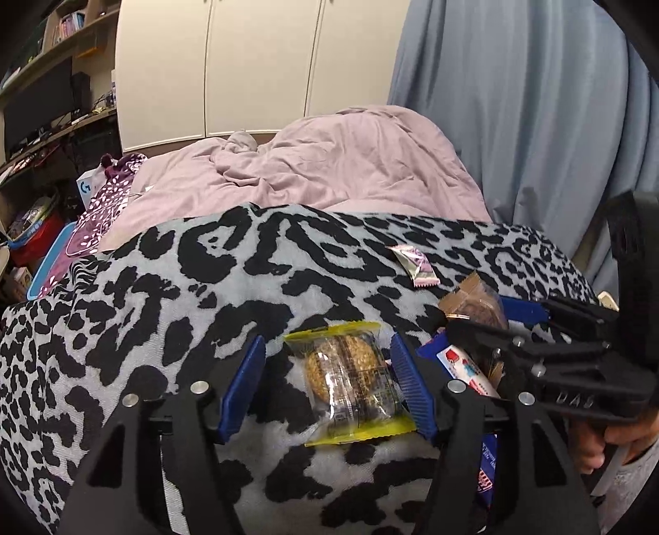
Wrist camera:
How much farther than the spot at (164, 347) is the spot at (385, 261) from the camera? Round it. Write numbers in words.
eight centimetres

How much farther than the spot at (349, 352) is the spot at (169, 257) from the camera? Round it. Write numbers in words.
five centimetres

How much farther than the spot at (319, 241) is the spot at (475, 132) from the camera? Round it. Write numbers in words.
forty-seven centimetres

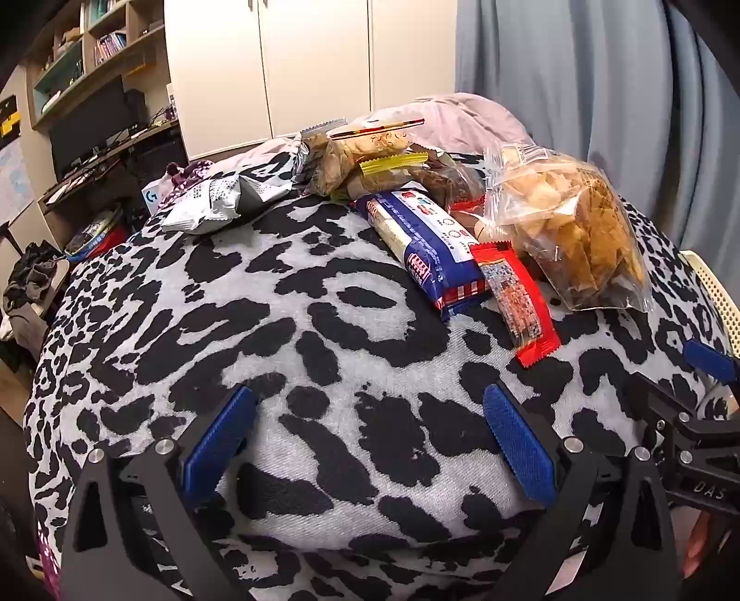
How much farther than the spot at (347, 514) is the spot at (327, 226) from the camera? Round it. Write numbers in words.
twelve centimetres

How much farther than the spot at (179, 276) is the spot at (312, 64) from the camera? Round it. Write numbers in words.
sixty-seven centimetres

